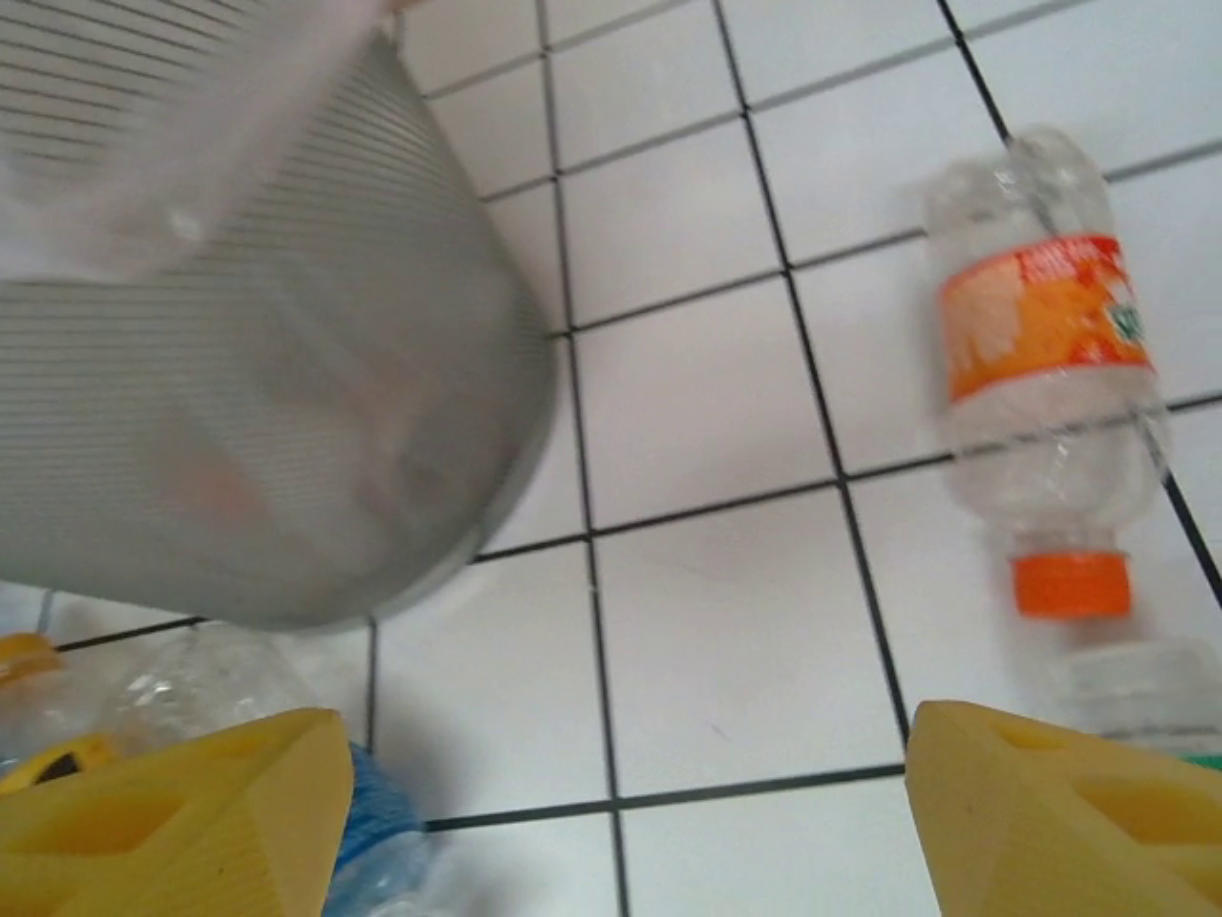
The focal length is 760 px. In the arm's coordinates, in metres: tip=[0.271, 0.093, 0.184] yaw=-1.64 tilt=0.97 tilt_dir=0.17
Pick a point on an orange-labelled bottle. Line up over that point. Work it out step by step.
Orange-labelled bottle: pixel (1041, 383)
Going straight down, the gripper lands at: (804, 805)
Gap right in the image ≈ 0.089 m
Gap up in the image ≈ 0.112 m
Image right, in the arm's axes = (cos(yaw), sin(yaw)) = (cos(-1.64), sin(-1.64)) = (-0.069, -0.998)
Image up, in the arm's axes = (-sin(yaw), cos(yaw)) = (0.998, -0.069)
Move = gap right · image right + gap up · image up = 0.089 · (-0.069, -0.998) + 0.112 · (0.998, -0.069) = (0.106, -0.097) m
New position = tip + move = (0.271, 0.093) + (0.106, -0.097) = (0.377, -0.004) m
Length of the move = √(0.106² + (-0.097)²) = 0.144 m
Lined up already (within 0.02 m)? 0.144 ≥ 0.02, so no
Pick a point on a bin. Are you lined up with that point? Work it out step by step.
Bin: pixel (249, 383)
Going straight down, the gripper lands at: (804, 805)
Gap right in the image ≈ -0.107 m
Gap up in the image ≈ 0.092 m
Image right, in the arm's axes = (cos(yaw), sin(yaw)) = (cos(-1.64), sin(-1.64)) = (-0.069, -0.998)
Image up, in the arm's axes = (-sin(yaw), cos(yaw)) = (0.998, -0.069)
Move = gap right · image right + gap up · image up = -0.107 · (-0.069, -0.998) + 0.092 · (0.998, -0.069) = (0.099, 0.100) m
New position = tip + move = (0.271, 0.093) + (0.099, 0.100) = (0.370, 0.193) m
Length of the move = √(0.099² + 0.100²) = 0.141 m
Lined up (within 0.02 m)? 0.141 ≥ 0.02, so no
